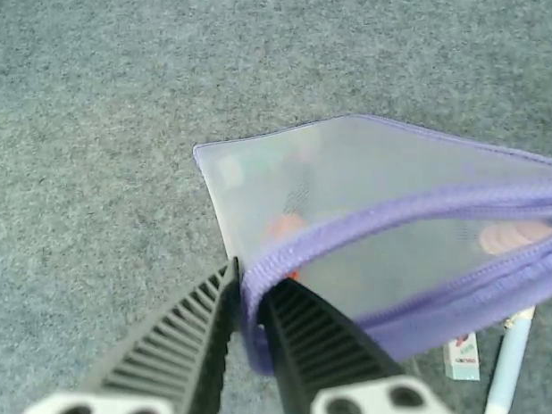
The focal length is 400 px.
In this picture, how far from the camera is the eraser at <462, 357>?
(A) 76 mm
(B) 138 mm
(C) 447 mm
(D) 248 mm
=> D
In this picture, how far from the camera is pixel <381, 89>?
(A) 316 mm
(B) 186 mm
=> A
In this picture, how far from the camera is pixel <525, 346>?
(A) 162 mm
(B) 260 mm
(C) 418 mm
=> B
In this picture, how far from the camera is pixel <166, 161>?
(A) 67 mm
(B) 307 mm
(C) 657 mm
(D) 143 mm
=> B
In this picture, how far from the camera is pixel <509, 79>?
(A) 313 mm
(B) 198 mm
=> A
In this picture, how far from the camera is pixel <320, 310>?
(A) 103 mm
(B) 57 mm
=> A
